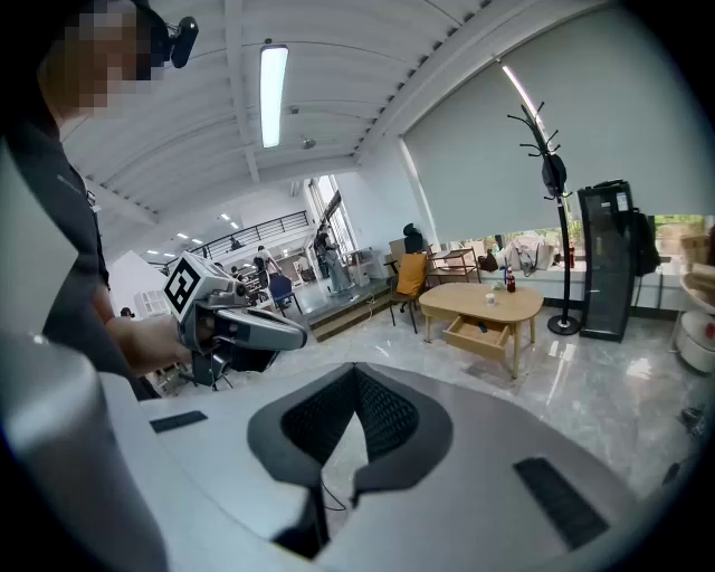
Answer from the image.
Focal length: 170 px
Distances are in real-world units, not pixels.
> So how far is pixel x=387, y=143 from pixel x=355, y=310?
About 2.800 metres.
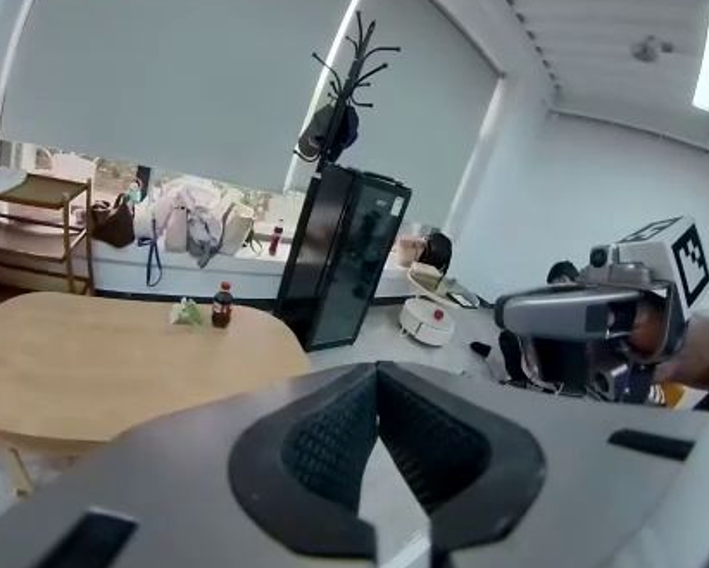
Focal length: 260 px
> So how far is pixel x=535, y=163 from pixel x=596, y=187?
About 0.802 metres.
